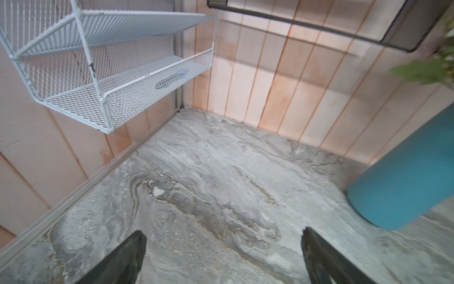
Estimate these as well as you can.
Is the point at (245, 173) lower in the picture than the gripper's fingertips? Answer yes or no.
no
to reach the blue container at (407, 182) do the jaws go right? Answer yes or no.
yes
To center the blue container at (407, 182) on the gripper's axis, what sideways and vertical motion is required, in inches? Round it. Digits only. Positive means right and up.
(12, -3)
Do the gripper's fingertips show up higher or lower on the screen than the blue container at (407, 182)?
lower
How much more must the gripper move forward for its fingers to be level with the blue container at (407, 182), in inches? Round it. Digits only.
5
